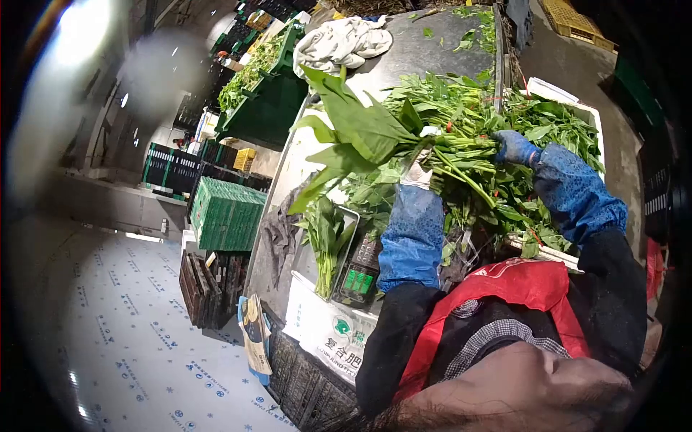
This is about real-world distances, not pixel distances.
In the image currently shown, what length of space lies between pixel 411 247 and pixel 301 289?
29.96 inches

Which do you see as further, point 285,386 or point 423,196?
point 285,386

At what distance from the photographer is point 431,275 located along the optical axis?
40.4 centimetres

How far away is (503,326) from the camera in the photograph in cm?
16.5

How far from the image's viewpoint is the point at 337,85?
0.300m

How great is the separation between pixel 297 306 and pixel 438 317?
900 millimetres

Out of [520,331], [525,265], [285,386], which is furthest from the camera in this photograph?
[285,386]

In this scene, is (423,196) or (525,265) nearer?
(525,265)

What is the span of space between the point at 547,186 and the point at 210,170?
2266 mm

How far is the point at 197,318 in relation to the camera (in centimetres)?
140.8

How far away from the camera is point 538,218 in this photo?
531 millimetres

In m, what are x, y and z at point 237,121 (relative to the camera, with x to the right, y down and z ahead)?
(-0.912, -0.790, 1.585)

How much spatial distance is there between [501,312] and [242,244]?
1717 millimetres

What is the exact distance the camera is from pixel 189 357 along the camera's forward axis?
3.699ft

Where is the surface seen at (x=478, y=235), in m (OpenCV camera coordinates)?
(0.437, 0.065, 0.634)

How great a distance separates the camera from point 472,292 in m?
0.231

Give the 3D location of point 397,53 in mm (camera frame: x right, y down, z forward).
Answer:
(270, -854, 914)

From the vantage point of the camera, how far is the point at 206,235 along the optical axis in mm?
1319

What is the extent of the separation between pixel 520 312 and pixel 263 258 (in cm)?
134.0

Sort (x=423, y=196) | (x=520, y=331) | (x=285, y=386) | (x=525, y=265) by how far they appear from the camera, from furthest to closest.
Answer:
1. (x=285, y=386)
2. (x=423, y=196)
3. (x=525, y=265)
4. (x=520, y=331)

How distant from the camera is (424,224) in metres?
0.409

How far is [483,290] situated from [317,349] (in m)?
0.875
